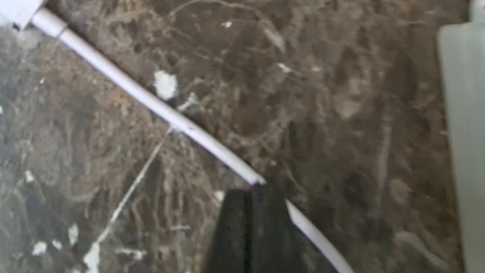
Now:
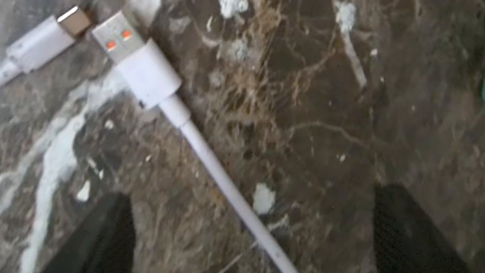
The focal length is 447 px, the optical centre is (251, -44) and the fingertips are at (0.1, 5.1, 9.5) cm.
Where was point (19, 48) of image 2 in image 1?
out of view
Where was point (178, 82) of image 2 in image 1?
out of view
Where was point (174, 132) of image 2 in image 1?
[60, 48]
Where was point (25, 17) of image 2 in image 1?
out of view
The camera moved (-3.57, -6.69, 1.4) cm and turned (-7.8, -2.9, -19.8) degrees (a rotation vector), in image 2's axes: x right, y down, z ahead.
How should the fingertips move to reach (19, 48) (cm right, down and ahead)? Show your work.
In image 1: out of view, so can't triangulate
Depth by eye ≈ 12.8 cm
Right of the camera = (x − centre x) × depth / focal length = (19 − 251) × 12.8 / 447 = -6.6 cm
Down from the camera = (y − centre y) × depth / focal length = (48 − (-44)) × 12.8 / 447 = 2.6 cm
From the fingertips = (right, down, depth) − fingertips = (-6.6, 2.6, 12.8) − (0.1, 5.1, 9.5) = (-6.7, -2.5, 3.3) cm
Between the fingers? no
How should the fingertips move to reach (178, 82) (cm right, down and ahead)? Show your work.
In image 1: out of view, so can't triangulate
Depth by eye ≈ 13.7 cm
Right of the camera ≈ -2.3 cm
Down from the camera ≈ 3.6 cm
From the fingertips = (right, down, depth) − fingertips = (-2.3, 3.6, 13.7) − (0.1, 5.1, 9.5) = (-2.4, -1.5, 4.2) cm
Between the fingers? no
